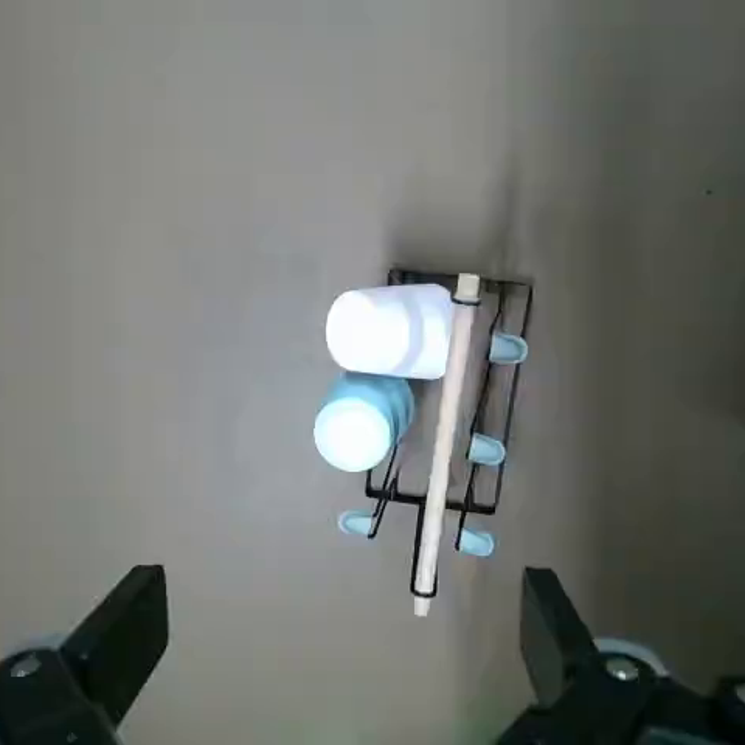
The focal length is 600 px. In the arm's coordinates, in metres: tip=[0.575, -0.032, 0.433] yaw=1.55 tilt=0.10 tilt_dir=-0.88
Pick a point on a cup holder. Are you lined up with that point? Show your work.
Cup holder: pixel (441, 433)
Spot straight below the gripper: (404, 374)
Gap right in the image: about 0.028 m
Gap up in the image: about -0.035 m
Image right, in the arm's axes = (cos(yaw), sin(yaw)) = (cos(1.55), sin(1.55)) = (0.021, 1.000)
Image up, in the arm's axes = (-sin(yaw), cos(yaw)) = (-1.000, 0.021)
Move = gap right * image right + gap up * image up = 0.028 * (0.021, 1.000) + (-0.035) * (-1.000, 0.021) = (0.036, 0.027) m
New position = tip + move = (0.575, -0.032) + (0.036, 0.027) = (0.611, -0.005) m
Distance to move = sqrt(0.036^2 + 0.027^2) = 0.045 m
Lined up (within 0.02 m)? 0.045 >= 0.02, so no
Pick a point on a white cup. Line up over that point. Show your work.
White cup: pixel (388, 331)
Spot straight below the gripper: (404, 374)
Gap right in the image: about -0.010 m
Gap up in the image: about 0.034 m
Image right, in the arm's axes = (cos(yaw), sin(yaw)) = (cos(1.55), sin(1.55)) = (0.021, 1.000)
Image up, in the arm's axes = (-sin(yaw), cos(yaw)) = (-1.000, 0.021)
Move = gap right * image right + gap up * image up = -0.010 * (0.021, 1.000) + 0.034 * (-1.000, 0.021) = (-0.034, -0.009) m
New position = tip + move = (0.575, -0.032) + (-0.034, -0.009) = (0.541, -0.041) m
Distance to move = sqrt((-0.034)^2 + (-0.009)^2) = 0.035 m
Lined up already (within 0.02 m)? 0.035 >= 0.02, so no
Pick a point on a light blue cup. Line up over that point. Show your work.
Light blue cup: pixel (362, 422)
Spot straight below the gripper: (404, 374)
Gap right in the image: about -0.028 m
Gap up in the image: about -0.031 m
Image right, in the arm's axes = (cos(yaw), sin(yaw)) = (cos(1.55), sin(1.55)) = (0.021, 1.000)
Image up, in the arm's axes = (-sin(yaw), cos(yaw)) = (-1.000, 0.021)
Move = gap right * image right + gap up * image up = -0.028 * (0.021, 1.000) + (-0.031) * (-1.000, 0.021) = (0.030, -0.029) m
New position = tip + move = (0.575, -0.032) + (0.030, -0.029) = (0.605, -0.061) m
Distance to move = sqrt(0.030^2 + (-0.029)^2) = 0.042 m
Lined up already (within 0.02 m)? 0.042 >= 0.02, so no
